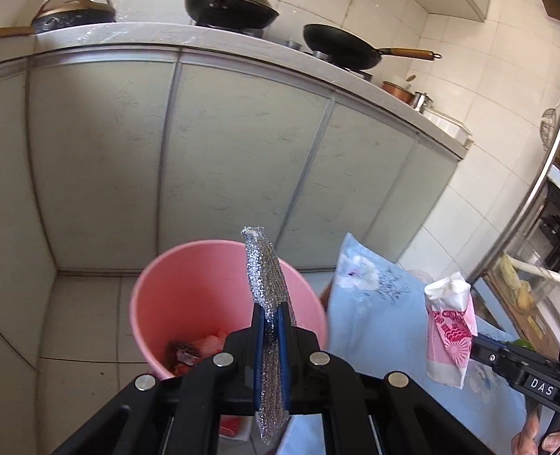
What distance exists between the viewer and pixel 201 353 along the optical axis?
38.1 centimetres

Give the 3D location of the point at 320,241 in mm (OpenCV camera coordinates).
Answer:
(152, 52, 942)

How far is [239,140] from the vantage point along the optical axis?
59.4cm

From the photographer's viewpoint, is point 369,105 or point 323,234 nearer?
point 369,105

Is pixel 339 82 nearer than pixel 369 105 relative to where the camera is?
Yes

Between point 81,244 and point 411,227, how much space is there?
1336 millimetres

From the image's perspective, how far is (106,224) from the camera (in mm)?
587

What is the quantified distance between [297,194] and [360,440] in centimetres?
73.7

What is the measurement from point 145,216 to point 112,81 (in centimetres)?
37.5

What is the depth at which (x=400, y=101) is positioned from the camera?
2.091ft

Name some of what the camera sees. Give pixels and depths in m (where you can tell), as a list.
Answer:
- tiled floor (81,338): 0.507 m
- bag (450,330): 0.150 m
- pink bin (192,281): 0.345 m
- metal rack (540,174)

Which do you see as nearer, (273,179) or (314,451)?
(314,451)

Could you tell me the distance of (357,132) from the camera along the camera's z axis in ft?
2.250

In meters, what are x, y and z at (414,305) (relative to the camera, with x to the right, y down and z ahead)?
(0.228, 0.126, 0.368)

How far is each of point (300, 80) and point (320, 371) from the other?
0.620m

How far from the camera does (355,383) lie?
62mm

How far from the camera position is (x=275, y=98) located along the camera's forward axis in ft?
1.812

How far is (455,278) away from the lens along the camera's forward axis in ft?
0.523
